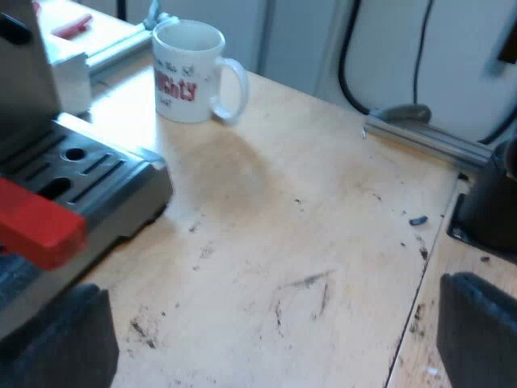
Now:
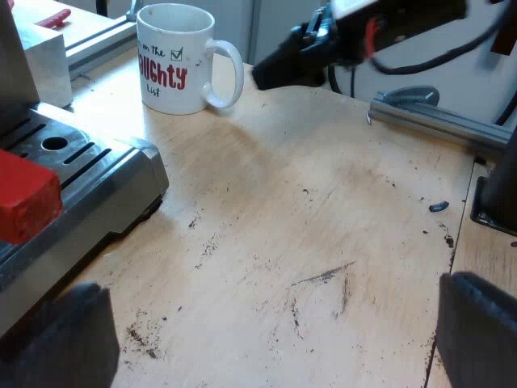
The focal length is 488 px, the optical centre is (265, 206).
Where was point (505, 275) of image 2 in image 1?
hidden
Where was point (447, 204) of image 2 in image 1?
[426, 218]
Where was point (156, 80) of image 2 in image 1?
[168, 92]
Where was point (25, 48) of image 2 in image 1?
[50, 62]
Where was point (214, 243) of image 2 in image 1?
[211, 248]
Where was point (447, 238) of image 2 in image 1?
[423, 251]
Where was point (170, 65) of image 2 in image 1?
[182, 80]
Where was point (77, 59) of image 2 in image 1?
[96, 67]
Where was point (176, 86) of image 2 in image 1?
[186, 98]
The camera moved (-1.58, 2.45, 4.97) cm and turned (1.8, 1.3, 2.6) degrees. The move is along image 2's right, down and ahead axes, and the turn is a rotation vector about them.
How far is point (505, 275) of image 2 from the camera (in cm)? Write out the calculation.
In image 1: hidden, so can't triangulate
Depth ~ 42.5 cm
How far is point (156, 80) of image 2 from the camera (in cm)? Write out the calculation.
In image 1: (168, 92)
Lens distortion: small
Corrected for the turn = (168, 92) rotated by (-1.8, -1.3, -2.6) degrees = (152, 112)
Parallax in y = 112 - 80 = 32 px
Pixels from centre = 112 - 206 = -94 px
Depth = (focal length * move down - pixels from centre * move ahead) / parallax = (488 * 2.45 - (-94) * 4.97) / 32 = (1195.6 - (-467.18)) / 32 = 1662.78 / 32 = 52.0 cm
